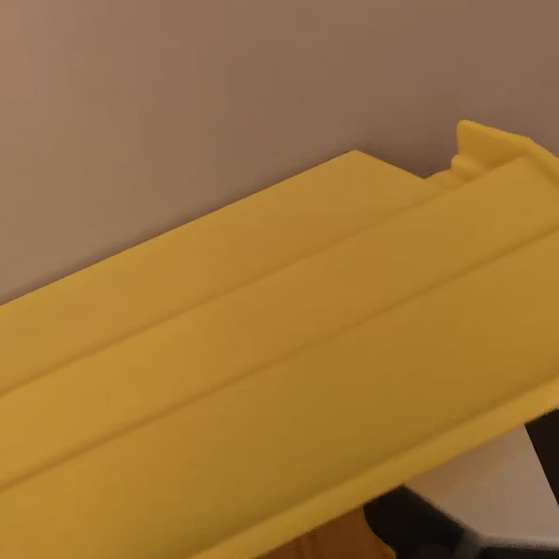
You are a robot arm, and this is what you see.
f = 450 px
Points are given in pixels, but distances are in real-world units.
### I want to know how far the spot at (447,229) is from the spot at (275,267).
Around 32 mm

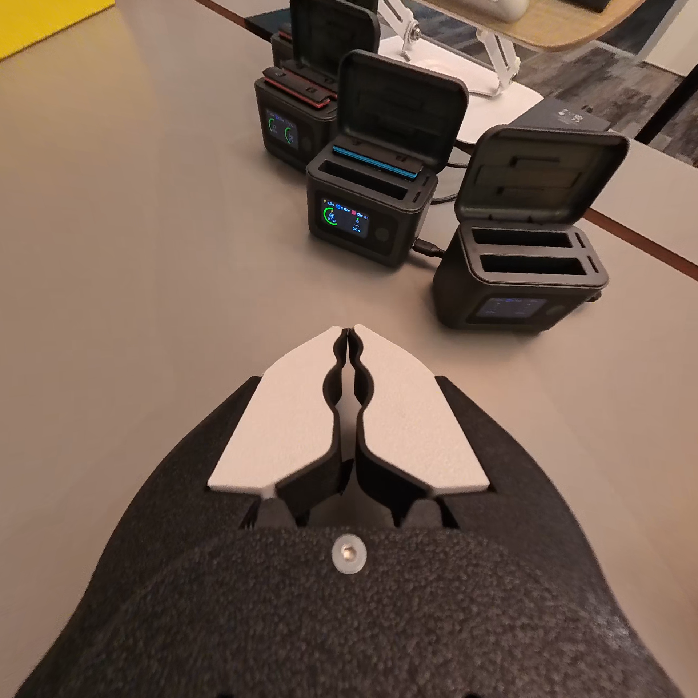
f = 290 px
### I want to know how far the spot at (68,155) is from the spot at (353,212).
Around 250 mm

